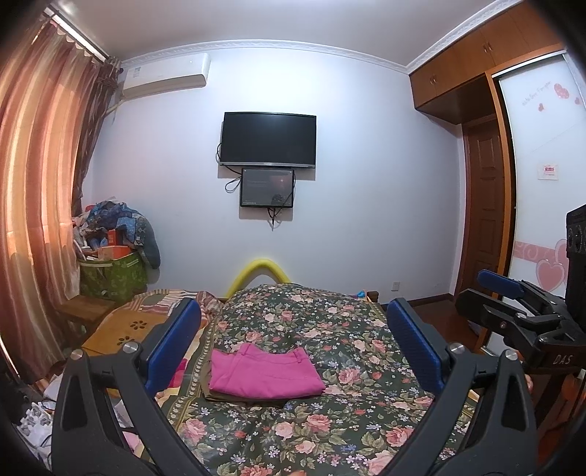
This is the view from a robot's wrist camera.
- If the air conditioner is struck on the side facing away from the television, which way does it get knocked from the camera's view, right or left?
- right
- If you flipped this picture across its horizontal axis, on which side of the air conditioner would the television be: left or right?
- right
